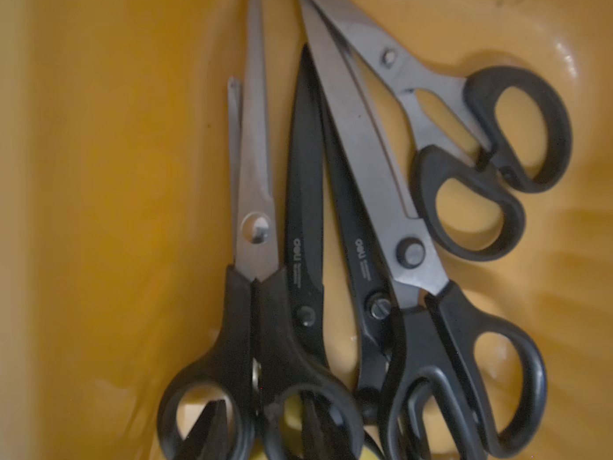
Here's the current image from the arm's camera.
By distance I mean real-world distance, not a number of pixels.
The vector from pixel x=495, y=116 to pixel x=326, y=396 has a length of 0.105 m.
The estimated depth of pixel x=182, y=406 from the camera is 0.088 m.
From where the picture was taken, pixel x=398, y=350 is about 0.107 m away.
Pixel x=375, y=385 lies at roughly 0.117 m from the camera.
In the depth comparison of pixel x=482, y=290 and pixel x=326, y=396, the closer one is pixel x=326, y=396.
Straight-line distance, pixel x=552, y=23 to pixel x=182, y=406: 0.166 m.
The distance from the camera to pixel x=552, y=23 comes out to 0.110 m.
In this image, the depth of pixel x=495, y=116 is roughly 0.114 m.
